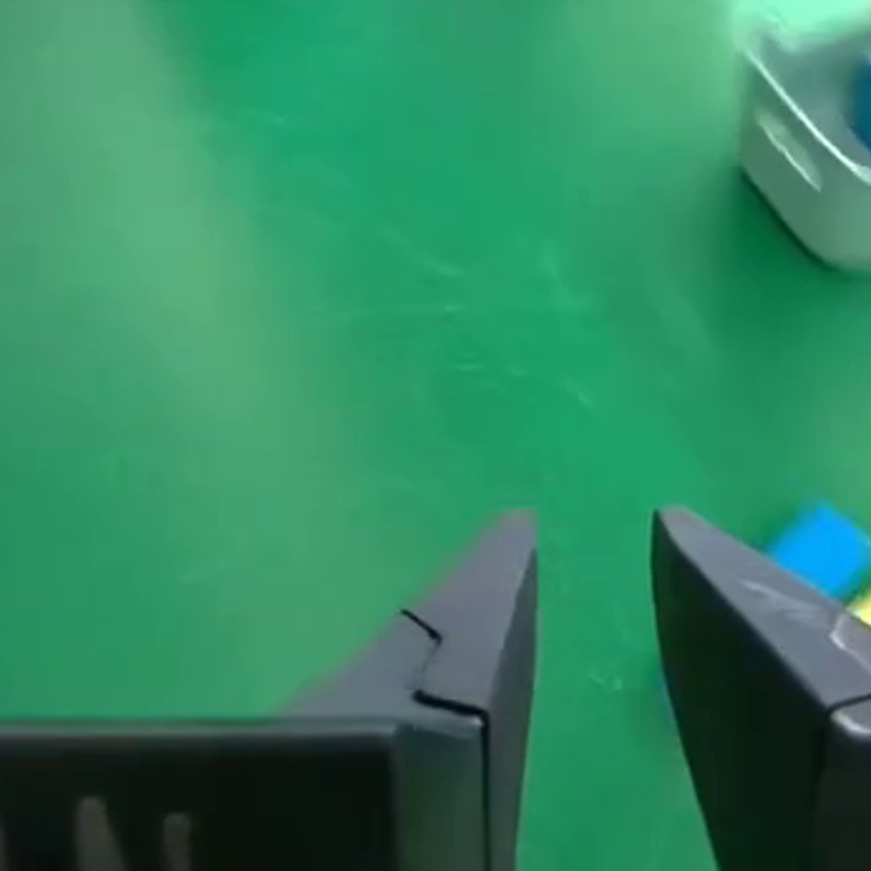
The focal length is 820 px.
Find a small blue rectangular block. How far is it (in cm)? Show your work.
Position in the image: (821, 547)
Opposite edges: (791, 526), (862, 574)
Apparent size = sqrt((862 - 791)^2 + (574 - 526)^2) = 86 px
True size: about 2.7 cm
Depth = focal length * true size / apparent size = 820 * 2.7 / 86 = 25.7 cm
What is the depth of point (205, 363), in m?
0.301
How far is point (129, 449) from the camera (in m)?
0.286
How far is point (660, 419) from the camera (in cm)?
29.2
